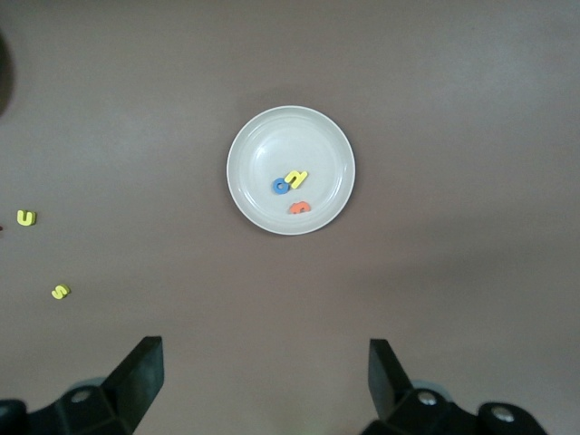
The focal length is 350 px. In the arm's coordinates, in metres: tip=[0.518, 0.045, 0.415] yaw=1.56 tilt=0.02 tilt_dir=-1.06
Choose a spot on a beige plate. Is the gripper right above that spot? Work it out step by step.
Beige plate: at (263, 136)
Going straight down, the gripper lands at: (288, 224)
Gap right in the picture ≈ -0.038 m
Gap up in the picture ≈ 0.140 m
Picture right, in the arm's axes = (cos(yaw), sin(yaw)) = (cos(1.56), sin(1.56)) = (0.011, 1.000)
Picture up, in the arm's axes = (-sin(yaw), cos(yaw)) = (-1.000, 0.011)
Move = gap right × picture right + gap up × picture up = -0.038 × (0.011, 1.000) + 0.140 × (-1.000, 0.011) = (-0.140, -0.036) m
Goal = tip + move = (0.518, 0.045) + (-0.140, -0.036) = (0.378, 0.009) m
Distance to move = √((-0.140)² + (-0.036)²) = 0.145 m
Lined up (within 0.02 m)? 0.145 ≥ 0.02, so no
